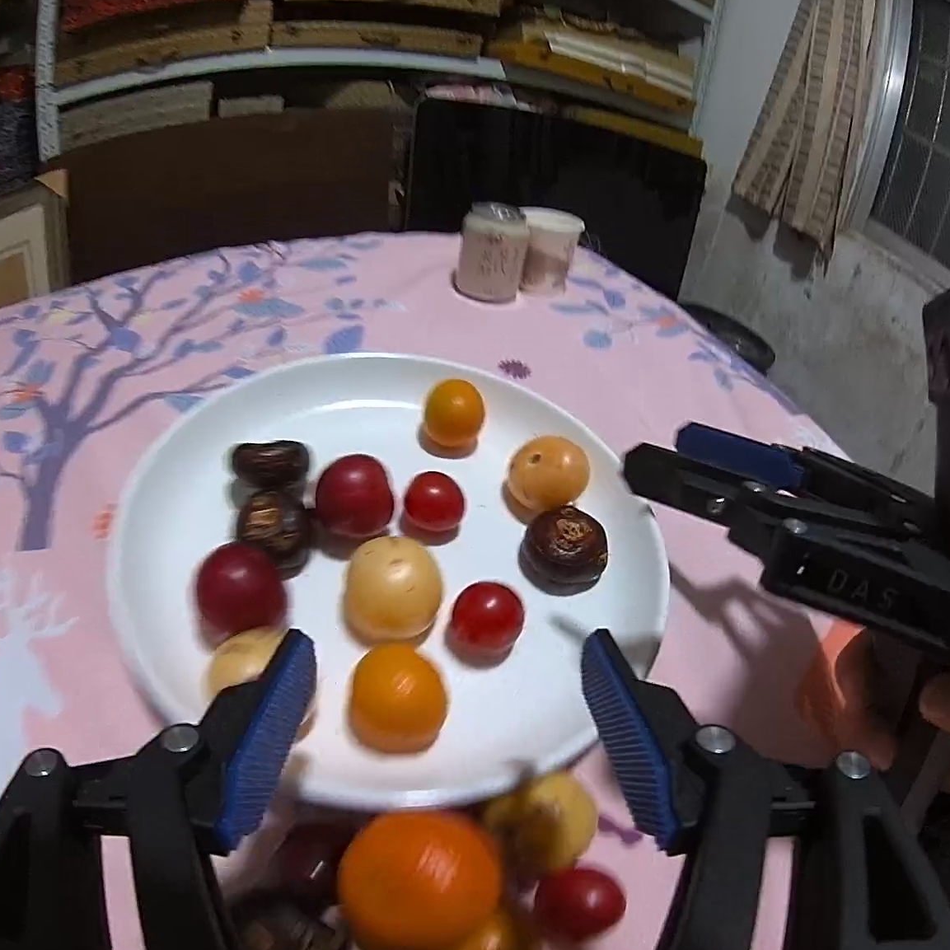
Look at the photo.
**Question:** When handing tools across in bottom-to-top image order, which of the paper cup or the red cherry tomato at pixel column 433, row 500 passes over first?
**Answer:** the red cherry tomato

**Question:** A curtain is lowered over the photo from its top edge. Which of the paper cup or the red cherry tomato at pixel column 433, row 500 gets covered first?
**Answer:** the paper cup

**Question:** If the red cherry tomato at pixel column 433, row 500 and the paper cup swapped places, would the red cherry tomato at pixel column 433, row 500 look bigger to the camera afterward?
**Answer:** no

